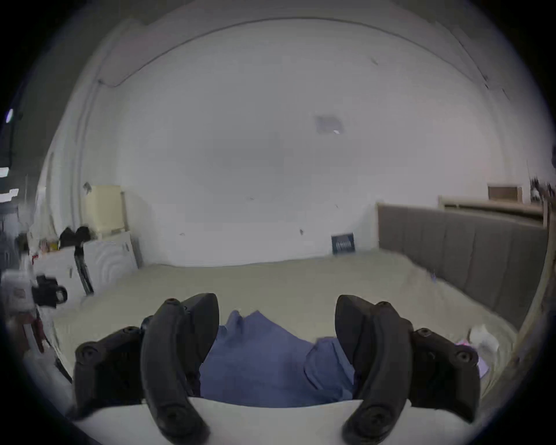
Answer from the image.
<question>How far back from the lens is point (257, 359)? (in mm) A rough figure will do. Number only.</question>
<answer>348</answer>
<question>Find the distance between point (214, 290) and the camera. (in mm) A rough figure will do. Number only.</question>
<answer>793</answer>
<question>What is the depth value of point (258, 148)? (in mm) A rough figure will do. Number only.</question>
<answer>1138</answer>
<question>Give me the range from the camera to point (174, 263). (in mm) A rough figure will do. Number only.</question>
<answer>1276</answer>
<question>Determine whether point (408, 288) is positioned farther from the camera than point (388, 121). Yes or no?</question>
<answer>no</answer>
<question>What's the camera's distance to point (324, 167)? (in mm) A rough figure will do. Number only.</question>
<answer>1128</answer>
